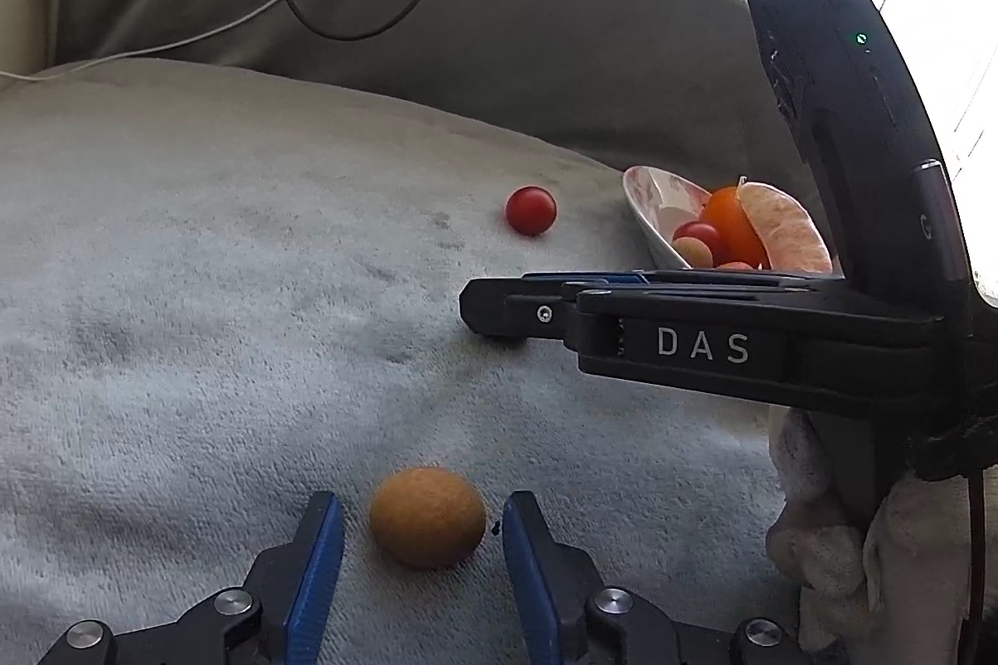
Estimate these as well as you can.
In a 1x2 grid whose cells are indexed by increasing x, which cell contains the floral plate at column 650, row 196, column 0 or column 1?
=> column 1
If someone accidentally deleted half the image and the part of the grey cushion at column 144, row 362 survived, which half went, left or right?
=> right
